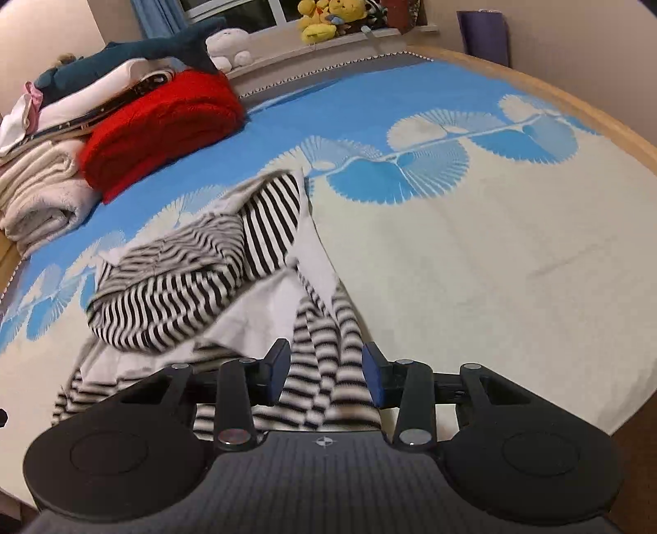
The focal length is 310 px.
The distance between the lens and the spot at column 537, row 354 is 241 mm.
The distance between the lens and the spot at column 266, row 166 is 638 mm.
The distance between the lens and the spot at column 264, row 501 is 40 mm.
The distance between the lens and the spot at column 556, row 127 is 474 mm.
